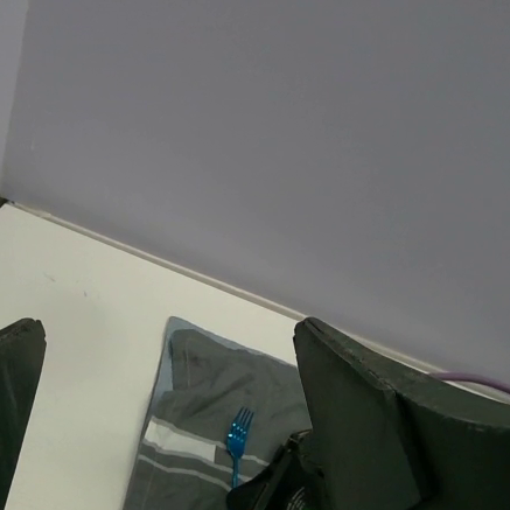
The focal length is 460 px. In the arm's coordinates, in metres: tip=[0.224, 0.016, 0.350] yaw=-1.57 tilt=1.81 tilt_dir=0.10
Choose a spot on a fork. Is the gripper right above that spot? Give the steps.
Fork: at (239, 426)
Going straight down, the gripper lands: below the image
Gap right in the image ~ 0.203 m
Gap up in the image ~ 0.231 m
Image right, in the arm's axes = (cos(yaw), sin(yaw)) = (cos(-1.57), sin(-1.57)) = (0.001, -1.000)
Image up, in the arm's axes = (-sin(yaw), cos(yaw)) = (1.000, 0.001)
Move = gap right * image right + gap up * image up = 0.203 * (0.001, -1.000) + 0.231 * (1.000, 0.001) = (0.231, -0.203) m
New position = tip + move = (0.224, 0.016) + (0.231, -0.203) = (0.455, -0.187) m
Distance to move = sqrt(0.231**2 + (-0.203)**2) = 0.308 m
Lined up (within 0.02 m)? 0.308 >= 0.02, so no
